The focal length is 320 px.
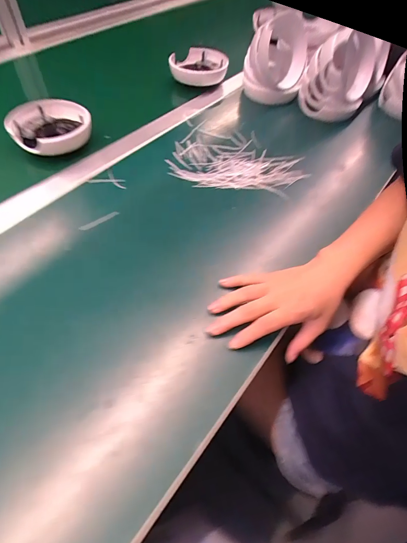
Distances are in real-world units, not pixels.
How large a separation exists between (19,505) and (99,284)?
720 millimetres

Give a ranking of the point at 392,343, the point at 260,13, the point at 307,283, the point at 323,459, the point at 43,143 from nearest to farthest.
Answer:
the point at 392,343 < the point at 307,283 < the point at 323,459 < the point at 43,143 < the point at 260,13

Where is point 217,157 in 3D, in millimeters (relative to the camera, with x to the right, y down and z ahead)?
(23, -185, 518)

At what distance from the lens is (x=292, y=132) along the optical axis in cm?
63.9

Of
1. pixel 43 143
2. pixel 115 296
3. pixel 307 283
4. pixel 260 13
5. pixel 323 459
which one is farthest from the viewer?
pixel 260 13

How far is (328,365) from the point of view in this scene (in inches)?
15.67

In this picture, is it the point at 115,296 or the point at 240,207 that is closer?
the point at 240,207

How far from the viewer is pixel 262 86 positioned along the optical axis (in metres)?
0.647

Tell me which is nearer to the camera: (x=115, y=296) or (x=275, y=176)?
(x=275, y=176)

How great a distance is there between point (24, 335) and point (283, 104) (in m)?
0.717

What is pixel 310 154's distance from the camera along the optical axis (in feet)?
1.910

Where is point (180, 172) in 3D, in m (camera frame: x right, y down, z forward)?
(-0.035, -0.152, 0.488)

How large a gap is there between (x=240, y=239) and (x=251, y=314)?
360mm

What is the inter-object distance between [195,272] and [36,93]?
67.3 cm

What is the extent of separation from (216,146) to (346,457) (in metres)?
0.485

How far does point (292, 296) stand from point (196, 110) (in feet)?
1.532

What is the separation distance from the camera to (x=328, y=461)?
381 millimetres

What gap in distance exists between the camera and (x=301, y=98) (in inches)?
25.23

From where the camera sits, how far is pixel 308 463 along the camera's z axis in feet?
1.448

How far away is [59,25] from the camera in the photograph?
925 millimetres

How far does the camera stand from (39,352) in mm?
714

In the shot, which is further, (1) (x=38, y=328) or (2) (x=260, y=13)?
(2) (x=260, y=13)

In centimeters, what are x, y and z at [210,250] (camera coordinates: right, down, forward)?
(1.5, -4.3, 64.8)
